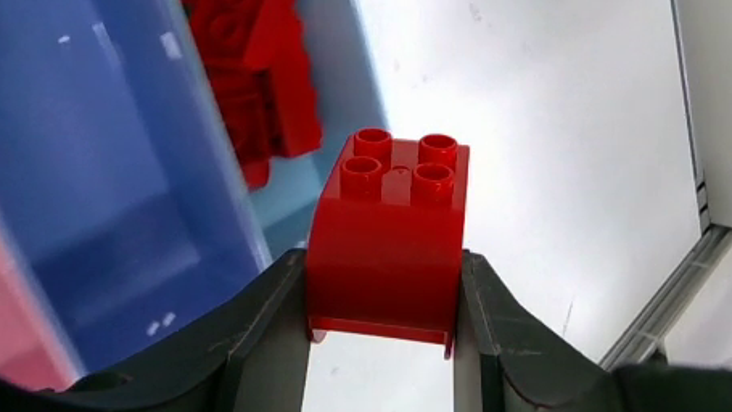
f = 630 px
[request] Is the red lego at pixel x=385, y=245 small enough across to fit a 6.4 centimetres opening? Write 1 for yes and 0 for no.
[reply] 1
